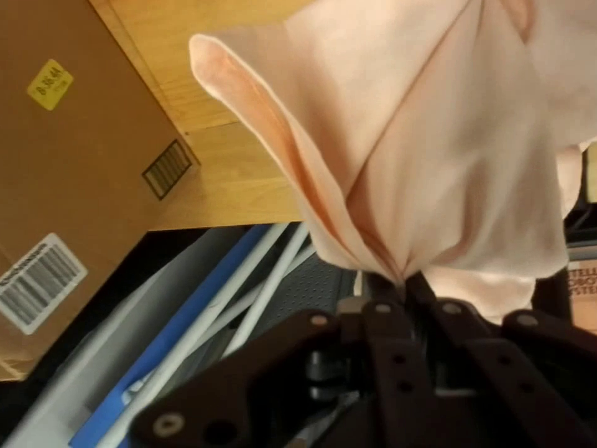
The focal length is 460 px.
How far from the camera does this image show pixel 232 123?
0.53 metres

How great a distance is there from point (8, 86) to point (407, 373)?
0.43 meters

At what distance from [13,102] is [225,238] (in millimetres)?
1151

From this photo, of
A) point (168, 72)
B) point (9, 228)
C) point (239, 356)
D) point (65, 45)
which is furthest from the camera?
point (168, 72)

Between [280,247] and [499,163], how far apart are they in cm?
107.0

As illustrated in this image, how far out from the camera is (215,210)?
0.64 meters

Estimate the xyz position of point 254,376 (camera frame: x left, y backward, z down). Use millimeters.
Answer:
(10, -98, 33)

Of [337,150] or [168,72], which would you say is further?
[168,72]

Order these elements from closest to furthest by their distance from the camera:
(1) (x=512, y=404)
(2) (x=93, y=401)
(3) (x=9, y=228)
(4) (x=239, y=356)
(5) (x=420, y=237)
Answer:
(1) (x=512, y=404) → (4) (x=239, y=356) → (5) (x=420, y=237) → (3) (x=9, y=228) → (2) (x=93, y=401)

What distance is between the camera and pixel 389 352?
9.9 centimetres

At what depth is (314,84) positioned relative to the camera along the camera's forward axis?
15.1 cm

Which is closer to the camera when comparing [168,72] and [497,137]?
[497,137]

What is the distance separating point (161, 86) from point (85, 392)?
2.998 ft

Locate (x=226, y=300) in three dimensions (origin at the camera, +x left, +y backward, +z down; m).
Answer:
(0.158, -1.006, 0.169)

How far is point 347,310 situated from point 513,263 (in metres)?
0.07

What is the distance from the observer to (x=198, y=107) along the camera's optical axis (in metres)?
0.53

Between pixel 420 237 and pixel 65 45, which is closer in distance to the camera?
pixel 420 237

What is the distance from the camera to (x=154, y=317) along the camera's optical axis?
1323 millimetres

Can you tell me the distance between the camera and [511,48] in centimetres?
15.8

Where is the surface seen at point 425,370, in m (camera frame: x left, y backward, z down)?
(-0.026, -0.093, 0.030)

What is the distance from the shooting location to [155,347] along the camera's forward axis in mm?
1200

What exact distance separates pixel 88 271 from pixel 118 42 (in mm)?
254

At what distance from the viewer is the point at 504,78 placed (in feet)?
0.52
